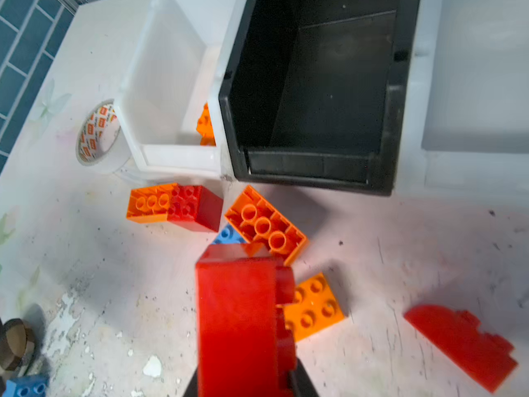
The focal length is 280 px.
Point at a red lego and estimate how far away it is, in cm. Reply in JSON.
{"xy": [479, 351], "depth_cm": 14.1}
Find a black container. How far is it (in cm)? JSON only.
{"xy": [315, 80], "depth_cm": 26.0}
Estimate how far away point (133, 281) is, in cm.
30.0
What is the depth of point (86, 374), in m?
0.294
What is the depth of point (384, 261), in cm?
20.0
